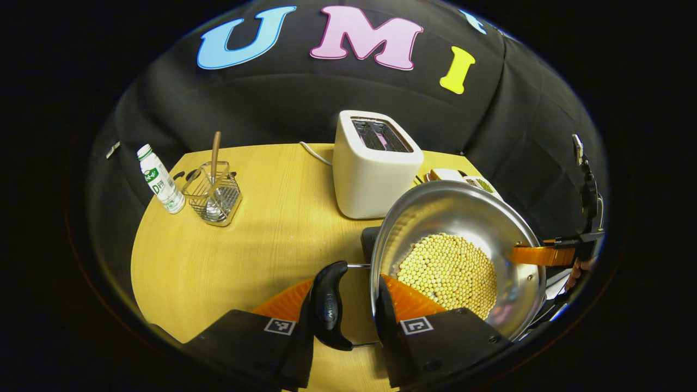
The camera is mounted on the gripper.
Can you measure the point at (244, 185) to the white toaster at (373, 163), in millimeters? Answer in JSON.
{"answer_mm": 317}

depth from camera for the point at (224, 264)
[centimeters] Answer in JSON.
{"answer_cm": 22.7}

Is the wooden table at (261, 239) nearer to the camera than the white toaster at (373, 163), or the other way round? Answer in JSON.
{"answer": "white toaster"}

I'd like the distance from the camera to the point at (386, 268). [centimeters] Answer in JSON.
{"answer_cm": 16.5}

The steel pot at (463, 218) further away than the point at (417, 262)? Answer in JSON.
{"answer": true}

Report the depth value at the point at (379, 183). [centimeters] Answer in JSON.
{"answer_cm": 27.2}

